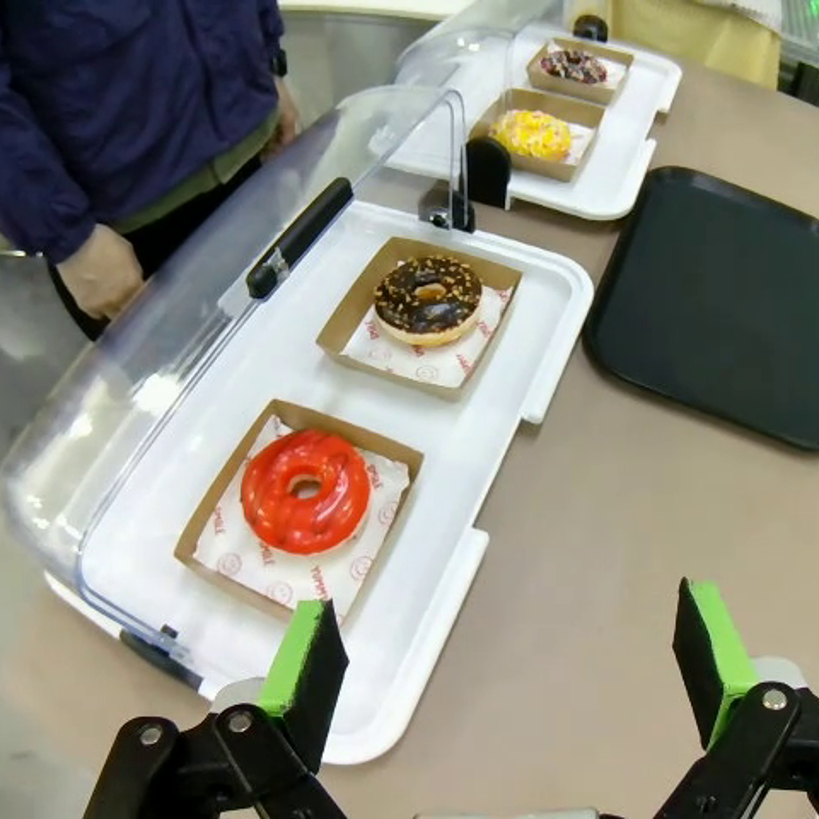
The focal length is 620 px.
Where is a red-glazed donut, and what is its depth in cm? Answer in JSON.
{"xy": [296, 524], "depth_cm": 39.9}
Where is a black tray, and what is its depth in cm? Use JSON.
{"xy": [720, 314], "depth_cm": 55.6}
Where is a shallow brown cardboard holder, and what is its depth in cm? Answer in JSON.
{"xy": [296, 417], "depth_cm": 46.0}
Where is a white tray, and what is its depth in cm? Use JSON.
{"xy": [401, 618], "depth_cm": 39.6}
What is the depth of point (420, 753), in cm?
35.3
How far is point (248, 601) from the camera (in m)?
0.388
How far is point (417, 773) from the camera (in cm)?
34.6
